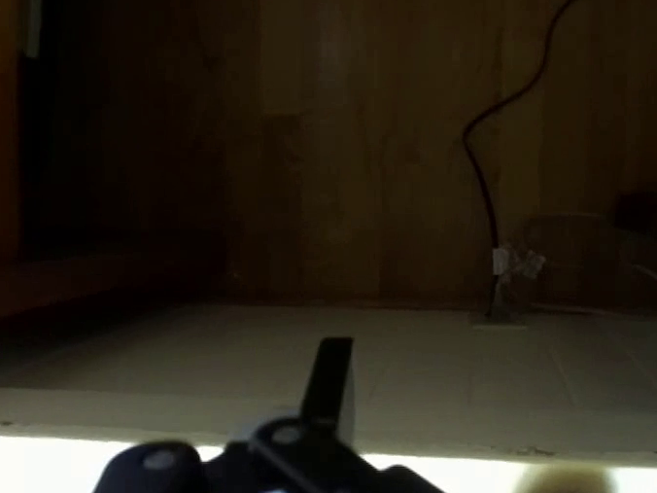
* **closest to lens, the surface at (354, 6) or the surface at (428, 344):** surface at (428, 344)
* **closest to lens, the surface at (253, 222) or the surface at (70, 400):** surface at (70, 400)
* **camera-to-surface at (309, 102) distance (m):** 1.127
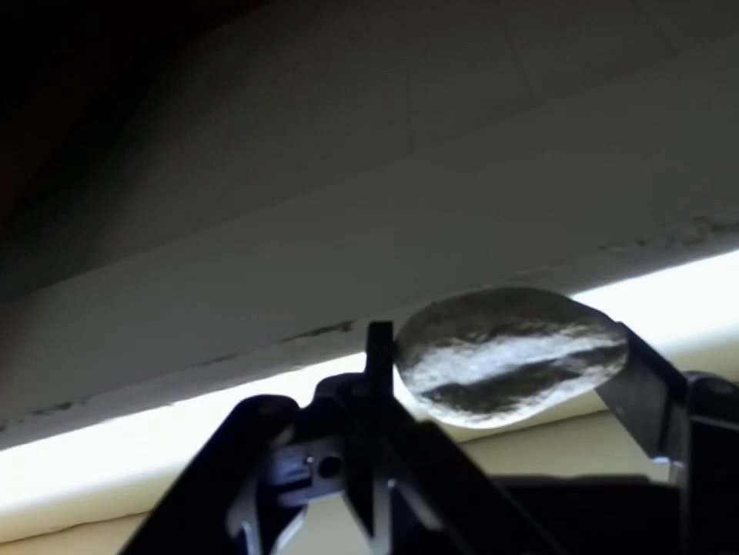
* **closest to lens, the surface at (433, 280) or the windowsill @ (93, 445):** surface at (433, 280)
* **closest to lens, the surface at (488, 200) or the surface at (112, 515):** surface at (488, 200)
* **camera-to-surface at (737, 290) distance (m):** 0.186
